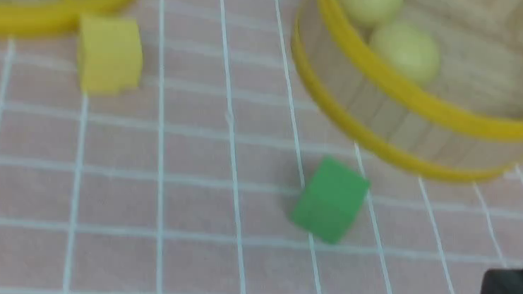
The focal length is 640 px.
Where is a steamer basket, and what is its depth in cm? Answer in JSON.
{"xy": [455, 130], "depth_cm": 43.4}
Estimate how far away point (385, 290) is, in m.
0.401
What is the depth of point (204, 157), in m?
0.414
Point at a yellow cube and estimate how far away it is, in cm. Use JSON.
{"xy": [110, 49], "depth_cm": 39.5}
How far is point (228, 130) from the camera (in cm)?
43.5
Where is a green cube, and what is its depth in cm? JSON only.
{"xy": [323, 214], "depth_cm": 39.3}
